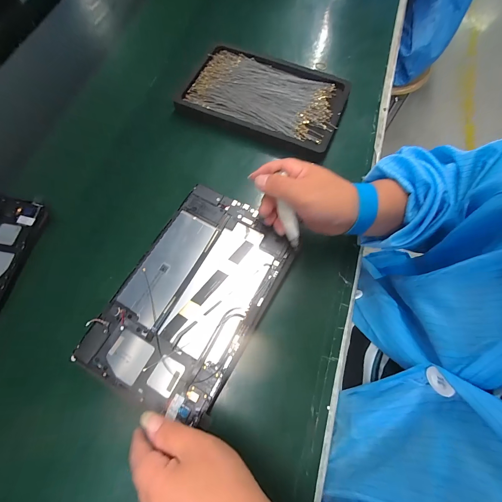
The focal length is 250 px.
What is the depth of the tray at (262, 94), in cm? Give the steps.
Edge pixels: (195, 74), (339, 123)
Physical size ≈ 24.3 cm
Apparent size = √((339 - 195)² + (123 - 74)²) = 152 px
Depth = focal length · physical size / apparent size = 250 · 24.3 / 152 = 40.0 cm
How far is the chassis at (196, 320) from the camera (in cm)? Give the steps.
Edge pixels: (243, 202), (131, 397)
Physical size ≈ 25.5 cm
Apparent size = √((243 - 131)² + (397 - 202)²) = 225 px
Depth = focal length · physical size / apparent size = 250 · 25.5 / 225 = 28.3 cm
